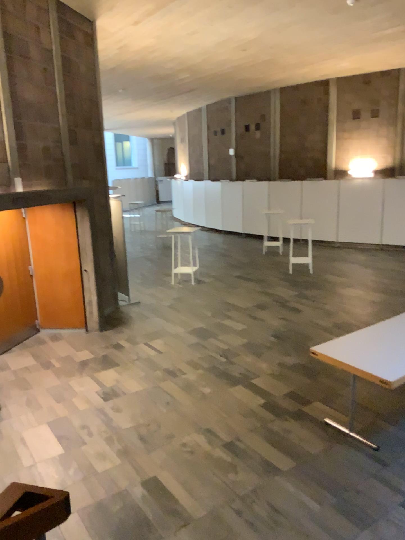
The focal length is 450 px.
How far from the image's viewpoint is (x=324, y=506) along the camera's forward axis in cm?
325

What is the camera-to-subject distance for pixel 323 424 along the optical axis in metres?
4.25

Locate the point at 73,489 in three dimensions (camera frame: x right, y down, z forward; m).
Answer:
(-1.01, 1.77, 3.51)

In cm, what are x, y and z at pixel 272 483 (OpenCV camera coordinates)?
(55, 172, 351)

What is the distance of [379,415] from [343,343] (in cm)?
79

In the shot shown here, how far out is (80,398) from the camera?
4.86 meters

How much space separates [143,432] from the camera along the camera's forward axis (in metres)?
4.24

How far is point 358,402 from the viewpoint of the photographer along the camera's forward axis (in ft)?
15.0

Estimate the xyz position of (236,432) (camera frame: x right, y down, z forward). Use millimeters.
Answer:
(325, 1578, 4180)

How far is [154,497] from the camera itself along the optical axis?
3.39m

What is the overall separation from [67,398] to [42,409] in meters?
0.29

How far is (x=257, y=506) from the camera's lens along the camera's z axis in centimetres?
327

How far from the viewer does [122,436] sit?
4.18 metres

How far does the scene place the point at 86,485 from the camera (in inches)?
140
